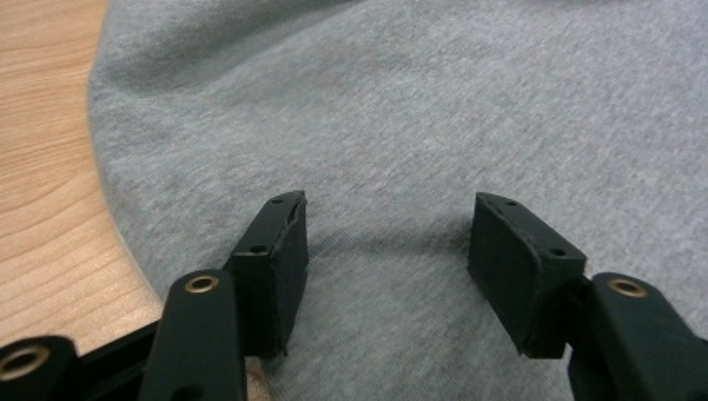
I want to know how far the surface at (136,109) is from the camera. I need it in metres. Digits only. 0.123
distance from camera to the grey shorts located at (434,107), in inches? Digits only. 5.1
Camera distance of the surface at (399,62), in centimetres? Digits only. 14.5
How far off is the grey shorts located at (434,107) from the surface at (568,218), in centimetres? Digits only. 5.7
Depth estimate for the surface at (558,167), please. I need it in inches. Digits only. 4.5
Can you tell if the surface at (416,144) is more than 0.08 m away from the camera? yes
